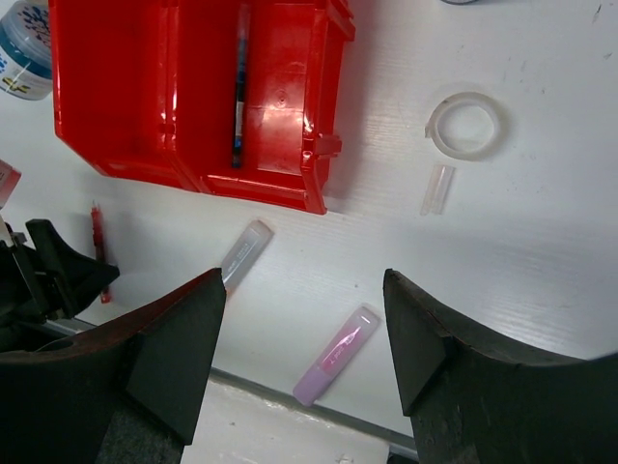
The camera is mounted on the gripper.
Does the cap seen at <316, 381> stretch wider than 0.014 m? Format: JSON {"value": true}
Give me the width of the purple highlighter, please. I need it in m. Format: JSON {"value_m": 0.024}
